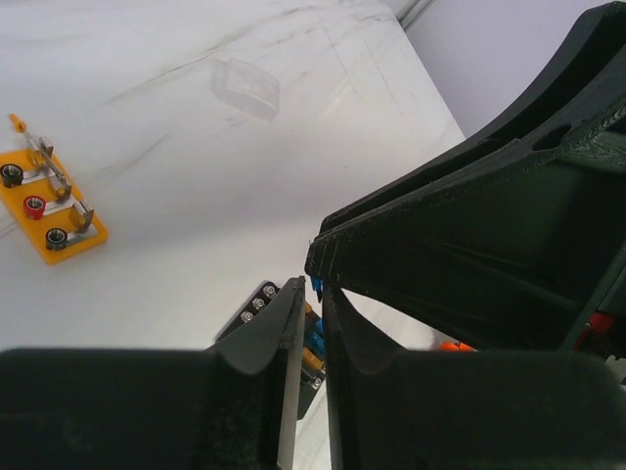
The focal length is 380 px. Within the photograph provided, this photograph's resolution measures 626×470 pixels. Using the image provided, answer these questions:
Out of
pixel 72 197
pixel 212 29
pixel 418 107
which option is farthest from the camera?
pixel 418 107

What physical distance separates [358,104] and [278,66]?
0.126 meters

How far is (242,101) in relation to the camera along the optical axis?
0.393 meters

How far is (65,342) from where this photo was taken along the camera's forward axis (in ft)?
0.724

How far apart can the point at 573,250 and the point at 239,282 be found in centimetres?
24.1

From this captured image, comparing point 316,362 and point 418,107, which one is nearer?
point 316,362

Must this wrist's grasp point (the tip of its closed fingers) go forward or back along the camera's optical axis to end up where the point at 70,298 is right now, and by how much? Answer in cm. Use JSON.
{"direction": "forward", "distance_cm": 8.2}

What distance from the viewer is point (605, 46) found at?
11.2cm

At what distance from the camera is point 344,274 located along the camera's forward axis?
0.410ft

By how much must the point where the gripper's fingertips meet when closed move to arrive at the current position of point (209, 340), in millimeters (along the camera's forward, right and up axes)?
(119, -67, -55)

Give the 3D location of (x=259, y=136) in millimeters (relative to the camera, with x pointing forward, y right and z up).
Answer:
(387, -54, 101)

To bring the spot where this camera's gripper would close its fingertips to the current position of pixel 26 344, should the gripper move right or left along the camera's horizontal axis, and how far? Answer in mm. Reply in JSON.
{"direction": "left", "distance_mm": 153}

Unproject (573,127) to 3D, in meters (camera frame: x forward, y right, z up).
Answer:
(0.088, 0.060, 0.025)

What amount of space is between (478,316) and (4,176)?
263mm

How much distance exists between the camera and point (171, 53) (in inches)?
14.46

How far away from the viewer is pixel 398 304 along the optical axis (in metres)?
0.123

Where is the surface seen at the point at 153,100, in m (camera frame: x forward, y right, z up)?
(0.332, -0.140, 0.119)

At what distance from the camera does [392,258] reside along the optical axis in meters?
0.118

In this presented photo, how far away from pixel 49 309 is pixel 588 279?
261 millimetres

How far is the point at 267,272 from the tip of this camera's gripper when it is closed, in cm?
17.5

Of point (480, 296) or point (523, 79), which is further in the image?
point (523, 79)

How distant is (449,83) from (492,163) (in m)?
0.740

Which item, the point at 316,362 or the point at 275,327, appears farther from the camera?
the point at 316,362

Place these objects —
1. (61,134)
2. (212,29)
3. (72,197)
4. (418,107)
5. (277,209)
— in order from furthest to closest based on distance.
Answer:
1. (418,107)
2. (212,29)
3. (277,209)
4. (61,134)
5. (72,197)

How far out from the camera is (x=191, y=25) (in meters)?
0.398

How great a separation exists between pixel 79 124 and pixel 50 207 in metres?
0.079

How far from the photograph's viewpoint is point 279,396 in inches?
3.02
